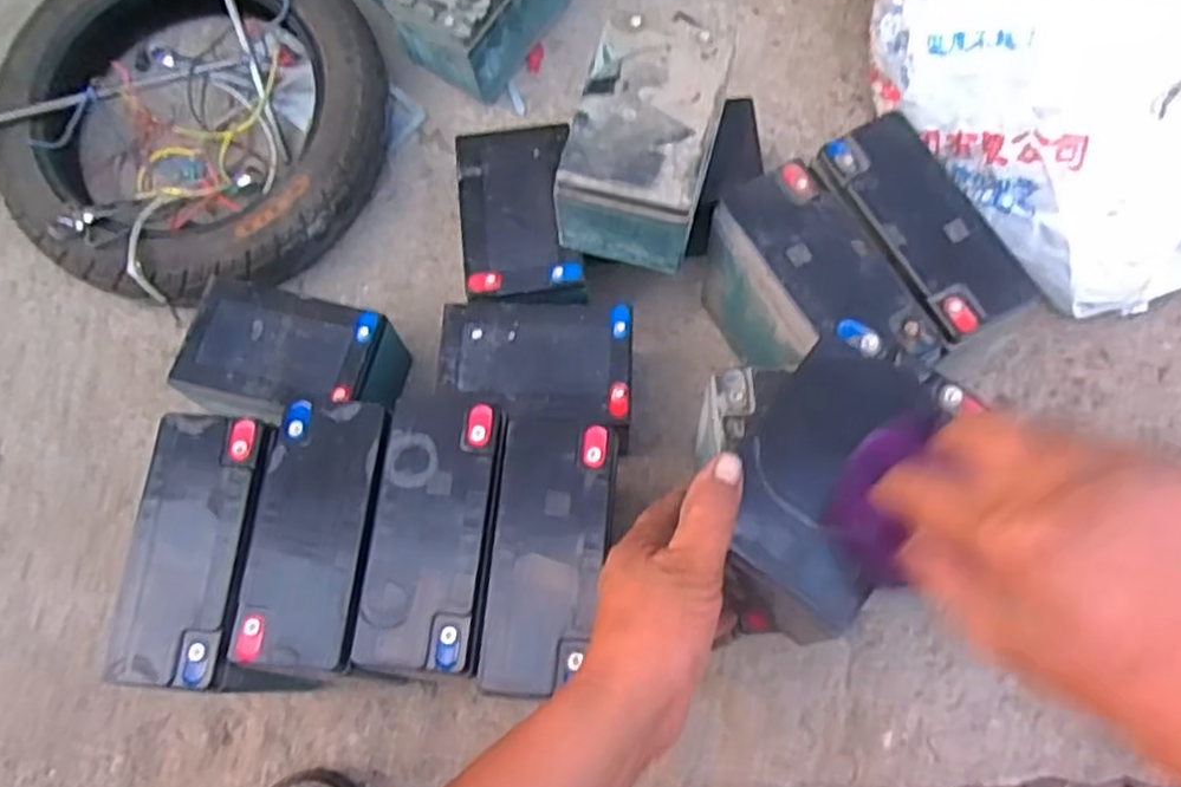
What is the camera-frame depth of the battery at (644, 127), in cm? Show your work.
Edges: (680, 13), (614, 262)
Real span across the line of sight ≈ 19.5 cm
Apparent span = √((680 - 614)² + (262 - 13)²) = 258 px
Focal length ≈ 820 px
Distance = focal length × real span / apparent span = 820 × 19.5 / 258 = 62.0 cm
